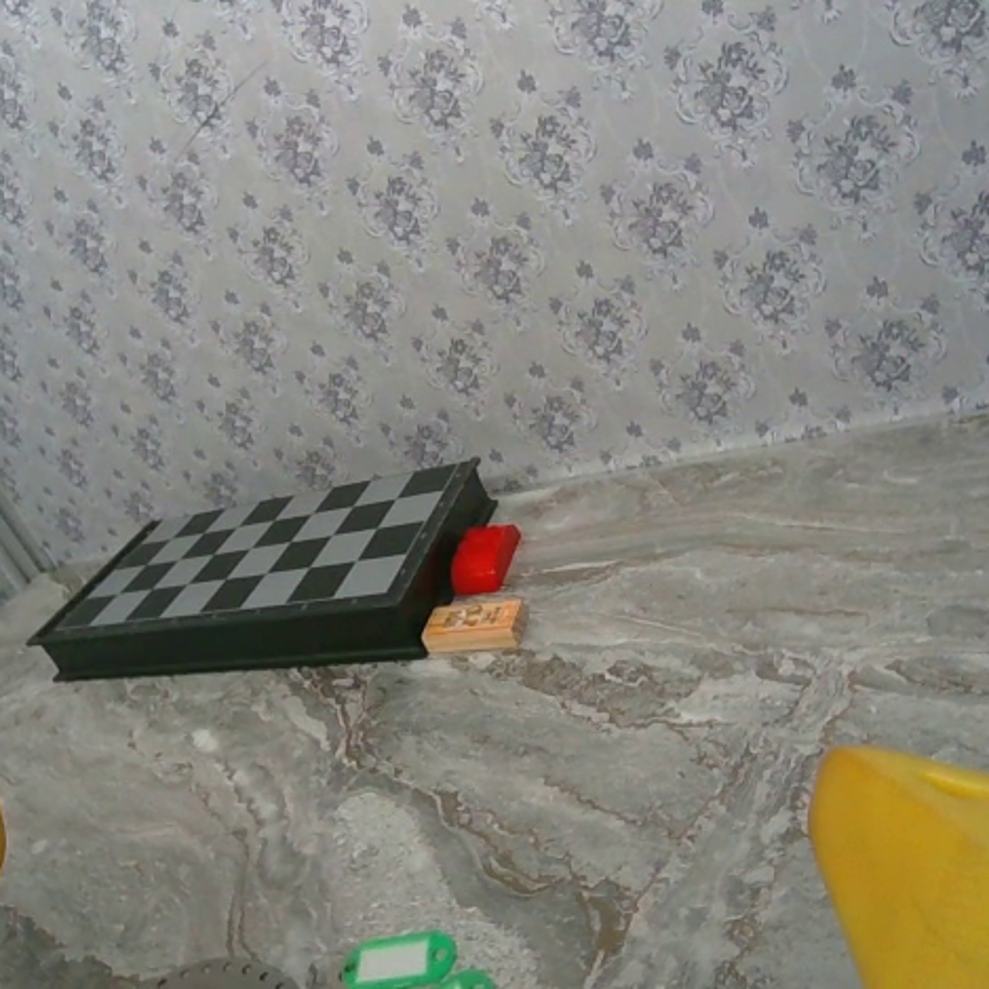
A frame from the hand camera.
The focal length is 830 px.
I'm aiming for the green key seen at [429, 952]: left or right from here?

right

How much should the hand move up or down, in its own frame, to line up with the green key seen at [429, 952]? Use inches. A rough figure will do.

10 inches down

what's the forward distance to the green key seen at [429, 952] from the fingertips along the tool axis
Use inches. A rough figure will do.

6 inches

